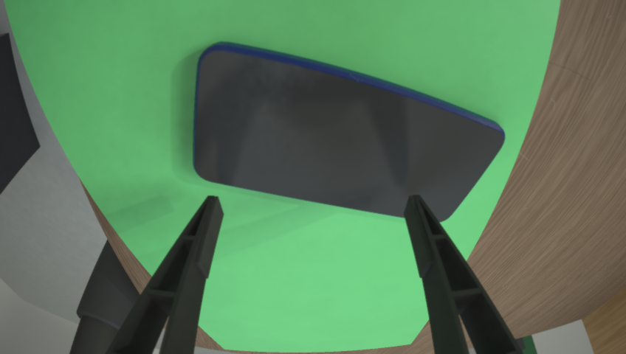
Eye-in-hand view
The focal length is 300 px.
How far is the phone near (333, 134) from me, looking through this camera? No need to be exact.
roughly 13 cm
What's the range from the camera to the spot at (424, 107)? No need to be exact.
roughly 12 cm
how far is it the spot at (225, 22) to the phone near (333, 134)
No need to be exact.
roughly 7 cm
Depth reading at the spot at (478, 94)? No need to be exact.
roughly 12 cm
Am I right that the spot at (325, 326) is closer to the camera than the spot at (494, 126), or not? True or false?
false
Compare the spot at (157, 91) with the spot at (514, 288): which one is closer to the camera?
the spot at (157, 91)
